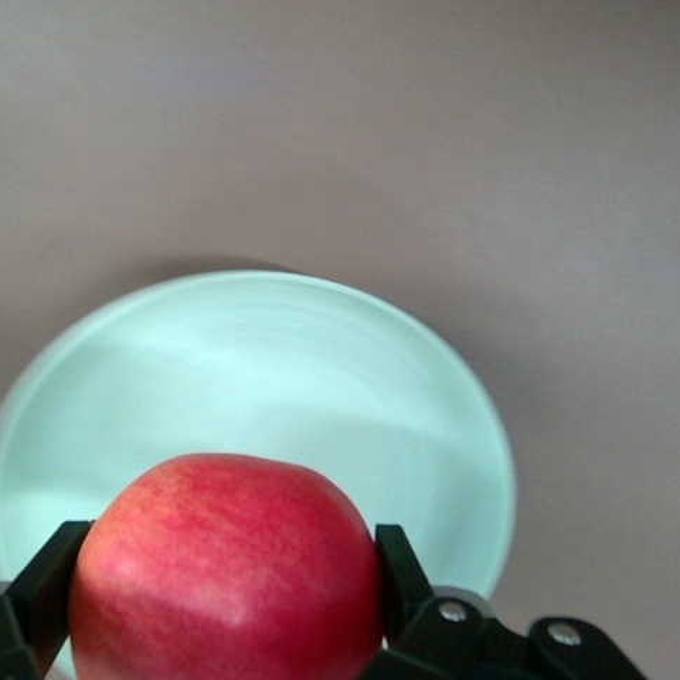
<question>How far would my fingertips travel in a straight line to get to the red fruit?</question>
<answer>Around 50 millimetres.</answer>
